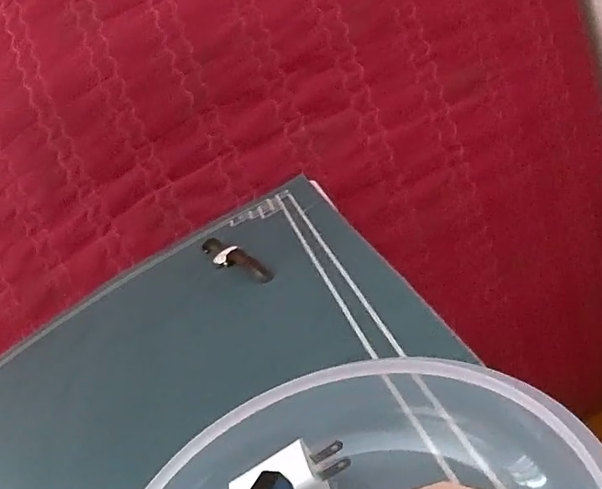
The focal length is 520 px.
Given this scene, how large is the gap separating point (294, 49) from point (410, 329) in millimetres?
491

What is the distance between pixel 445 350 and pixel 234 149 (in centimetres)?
50.1

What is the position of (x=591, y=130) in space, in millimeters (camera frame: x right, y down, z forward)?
(464, -209, 755)

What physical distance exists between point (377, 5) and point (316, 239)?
37.5 cm

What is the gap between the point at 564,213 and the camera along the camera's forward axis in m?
0.79

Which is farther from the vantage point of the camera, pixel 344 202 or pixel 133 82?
pixel 344 202

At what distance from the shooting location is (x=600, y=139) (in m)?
0.76

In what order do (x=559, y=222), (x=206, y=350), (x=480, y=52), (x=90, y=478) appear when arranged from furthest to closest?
(x=559, y=222) > (x=480, y=52) > (x=206, y=350) > (x=90, y=478)

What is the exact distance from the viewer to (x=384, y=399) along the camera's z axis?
23.5cm

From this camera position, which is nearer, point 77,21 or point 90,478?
point 90,478

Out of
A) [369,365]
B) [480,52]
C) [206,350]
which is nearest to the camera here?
[369,365]

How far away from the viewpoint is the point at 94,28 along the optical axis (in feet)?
2.08

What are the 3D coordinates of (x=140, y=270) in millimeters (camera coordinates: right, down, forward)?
(-221, 28, 688)

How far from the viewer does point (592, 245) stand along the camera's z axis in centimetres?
81.8

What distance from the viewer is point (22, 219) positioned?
694 millimetres

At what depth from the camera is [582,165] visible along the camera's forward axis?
30.39 inches

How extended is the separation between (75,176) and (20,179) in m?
0.09

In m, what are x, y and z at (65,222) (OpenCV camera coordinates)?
(-0.346, -0.046, 0.706)

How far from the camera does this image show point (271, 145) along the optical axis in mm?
711

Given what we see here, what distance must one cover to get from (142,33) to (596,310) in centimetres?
90.1

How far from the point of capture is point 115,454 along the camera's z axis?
339 millimetres

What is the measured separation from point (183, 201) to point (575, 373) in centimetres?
78.3

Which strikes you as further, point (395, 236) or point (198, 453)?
point (395, 236)
